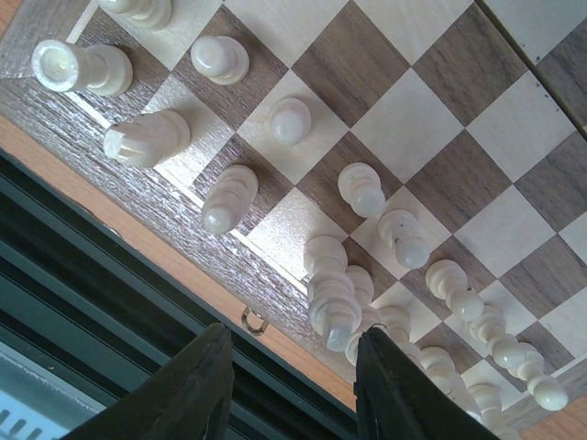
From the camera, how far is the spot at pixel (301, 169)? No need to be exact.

5 inches

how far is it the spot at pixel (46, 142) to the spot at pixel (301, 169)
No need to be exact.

4 inches

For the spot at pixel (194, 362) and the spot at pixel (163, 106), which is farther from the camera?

The spot at pixel (163, 106)

